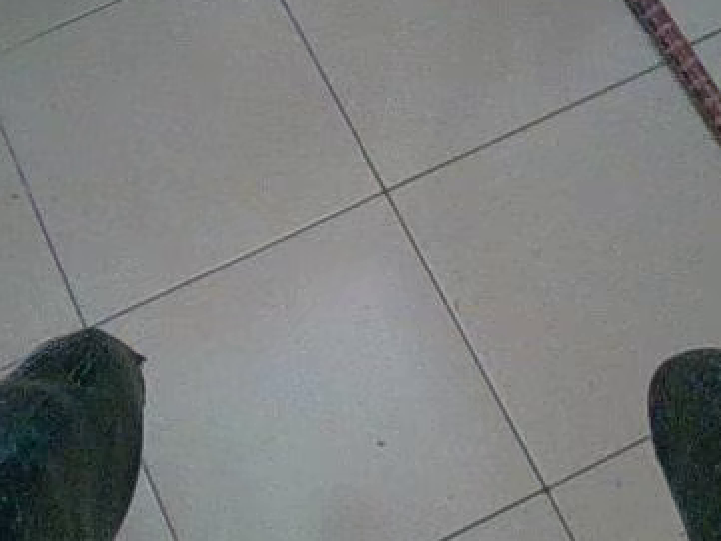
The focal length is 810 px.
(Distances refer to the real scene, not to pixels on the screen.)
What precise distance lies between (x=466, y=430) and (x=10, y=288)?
432mm

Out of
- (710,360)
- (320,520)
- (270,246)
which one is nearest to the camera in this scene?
(710,360)

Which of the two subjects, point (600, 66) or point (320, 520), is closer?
point (320, 520)

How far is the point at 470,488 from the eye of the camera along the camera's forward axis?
2.203 ft

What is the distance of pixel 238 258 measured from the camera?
0.729 metres

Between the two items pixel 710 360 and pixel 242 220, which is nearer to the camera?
pixel 710 360

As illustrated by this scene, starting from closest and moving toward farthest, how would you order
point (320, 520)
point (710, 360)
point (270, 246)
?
point (710, 360), point (320, 520), point (270, 246)

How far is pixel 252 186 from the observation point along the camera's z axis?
75.0cm

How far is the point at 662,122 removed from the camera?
0.779 metres

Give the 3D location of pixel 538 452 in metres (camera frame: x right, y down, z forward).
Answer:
(0.153, 0.157, 0.683)

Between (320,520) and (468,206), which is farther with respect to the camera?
(468,206)

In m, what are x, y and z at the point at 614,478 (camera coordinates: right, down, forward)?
(0.216, 0.178, 0.679)

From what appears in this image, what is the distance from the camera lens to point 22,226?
2.398 feet

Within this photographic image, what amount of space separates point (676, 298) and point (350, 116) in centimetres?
34.4

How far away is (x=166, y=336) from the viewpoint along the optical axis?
2.311 ft

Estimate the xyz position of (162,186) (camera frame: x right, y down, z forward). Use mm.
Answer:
(-187, -79, 747)

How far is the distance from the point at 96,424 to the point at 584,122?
753mm

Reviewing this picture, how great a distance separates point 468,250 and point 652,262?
0.168m

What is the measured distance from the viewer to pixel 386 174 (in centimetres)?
75.8

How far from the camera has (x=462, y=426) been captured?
687 millimetres

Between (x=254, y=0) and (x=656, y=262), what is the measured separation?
1.520ft

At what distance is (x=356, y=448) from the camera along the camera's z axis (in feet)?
2.230

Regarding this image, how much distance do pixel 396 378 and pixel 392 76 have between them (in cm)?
29.6
